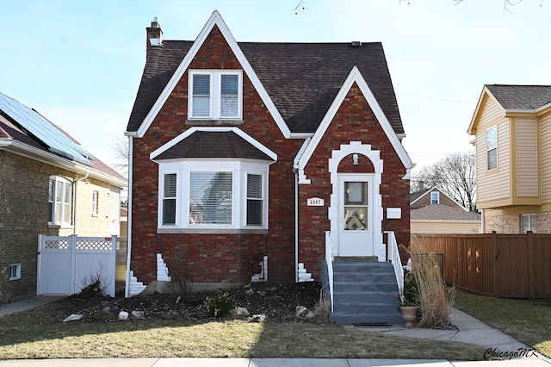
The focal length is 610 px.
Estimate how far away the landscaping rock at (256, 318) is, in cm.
1236.3
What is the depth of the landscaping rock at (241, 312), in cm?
1271.1
